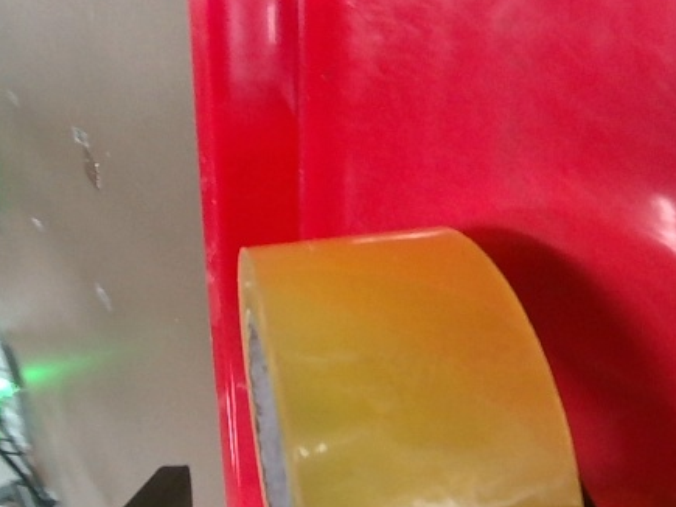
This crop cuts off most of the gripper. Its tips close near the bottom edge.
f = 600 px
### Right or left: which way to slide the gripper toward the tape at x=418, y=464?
Right

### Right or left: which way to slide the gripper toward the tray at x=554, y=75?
Right

